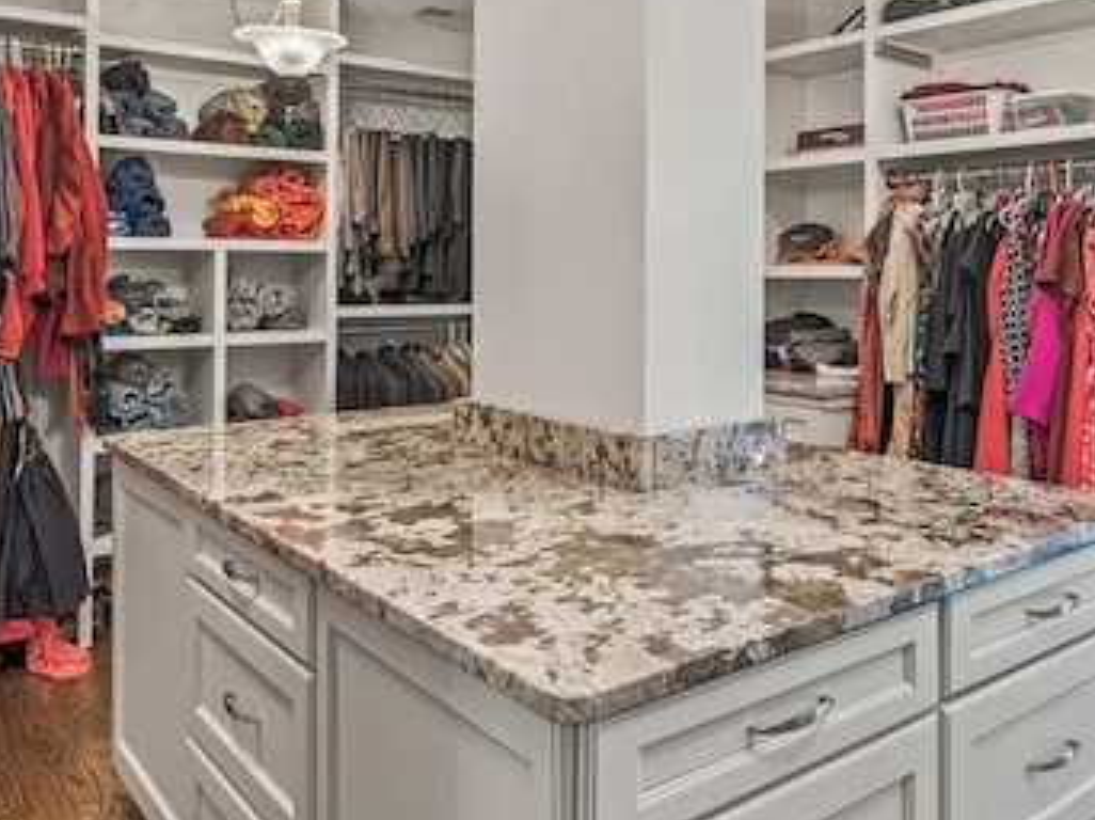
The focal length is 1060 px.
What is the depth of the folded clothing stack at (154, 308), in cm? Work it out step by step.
Edge pixels: (105, 324), (202, 323)
True span ≈ 35.0 cm
Span in pixels = √((202 − 105)² + (324 − 323)²) = 97 px
Distance from the camera = focal length × true span ÷ span in pixels = 1060 × 35.0 ÷ 97 = 382.5 cm
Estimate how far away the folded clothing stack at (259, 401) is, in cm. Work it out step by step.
Edge pixels: (225, 403), (300, 403)
True span ≈ 28.6 cm
Span in pixels = 300 − 225 = 75 px
Distance from the camera = focal length × true span ÷ span in pixels = 1060 × 28.6 ÷ 75 = 404.2 cm
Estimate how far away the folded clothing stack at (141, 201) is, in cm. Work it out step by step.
Edge pixels: (136, 154), (136, 237)
True span ≈ 29.6 cm
Span in pixels = 237 − 154 = 83 px
Distance from the camera = focal length × true span ÷ span in pixels = 1060 × 29.6 ÷ 83 = 378.0 cm
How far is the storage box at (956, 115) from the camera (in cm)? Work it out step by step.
Edge pixels: (901, 122), (1006, 110)
True span ≈ 31.7 cm
Span in pixels = √((1006 − 901)² + (122 − 110)²) = 106 px
Distance from the camera = focal length × true span ÷ span in pixels = 1060 × 31.7 ÷ 106 = 317.0 cm
